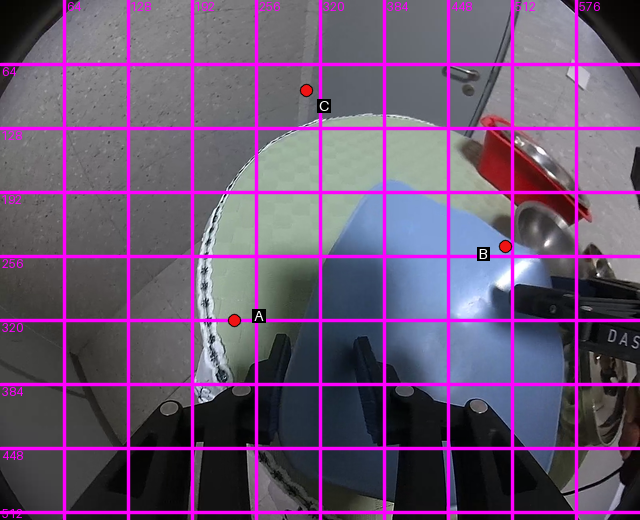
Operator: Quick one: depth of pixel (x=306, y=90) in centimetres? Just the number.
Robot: 106.1
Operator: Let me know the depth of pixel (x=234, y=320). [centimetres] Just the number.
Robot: 12.1
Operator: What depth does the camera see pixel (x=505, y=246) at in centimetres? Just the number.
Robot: 16.5
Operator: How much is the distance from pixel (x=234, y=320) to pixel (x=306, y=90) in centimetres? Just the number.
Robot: 138.7
